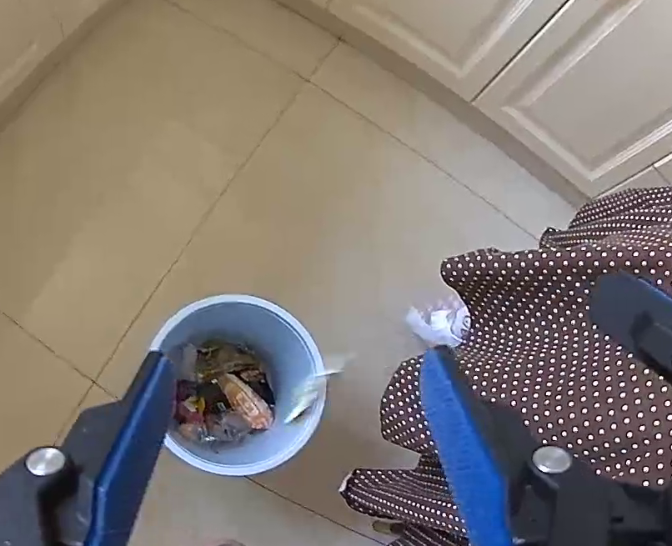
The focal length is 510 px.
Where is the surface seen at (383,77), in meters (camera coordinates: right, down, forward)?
(0.122, -0.470, 1.179)

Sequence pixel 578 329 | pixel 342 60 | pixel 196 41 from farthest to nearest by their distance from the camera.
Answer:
pixel 342 60 > pixel 196 41 > pixel 578 329

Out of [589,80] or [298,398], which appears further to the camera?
[589,80]

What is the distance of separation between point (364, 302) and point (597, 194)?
2.220 ft

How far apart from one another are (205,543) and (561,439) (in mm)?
684

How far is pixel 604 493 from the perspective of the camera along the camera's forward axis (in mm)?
73

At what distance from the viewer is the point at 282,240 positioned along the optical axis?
0.997m

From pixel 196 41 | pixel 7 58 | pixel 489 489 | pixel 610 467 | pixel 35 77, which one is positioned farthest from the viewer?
pixel 196 41

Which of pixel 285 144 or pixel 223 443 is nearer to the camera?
pixel 223 443

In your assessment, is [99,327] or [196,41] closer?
[99,327]

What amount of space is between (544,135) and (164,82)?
872 mm

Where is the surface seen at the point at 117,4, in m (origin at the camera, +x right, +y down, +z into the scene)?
(-0.497, -0.612, 0.982)

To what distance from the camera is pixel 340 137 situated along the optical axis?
3.603ft

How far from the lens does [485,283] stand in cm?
55.3

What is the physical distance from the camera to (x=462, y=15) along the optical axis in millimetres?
933

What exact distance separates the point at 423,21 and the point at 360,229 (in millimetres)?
471

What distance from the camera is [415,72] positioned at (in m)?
1.146

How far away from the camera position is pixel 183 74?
3.353 ft

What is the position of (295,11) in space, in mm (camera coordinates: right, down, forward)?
(-91, -638, 1136)

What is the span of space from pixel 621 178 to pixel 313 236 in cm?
75.1

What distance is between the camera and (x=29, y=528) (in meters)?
0.061

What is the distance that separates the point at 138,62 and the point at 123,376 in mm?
666

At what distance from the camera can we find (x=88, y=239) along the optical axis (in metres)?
0.878
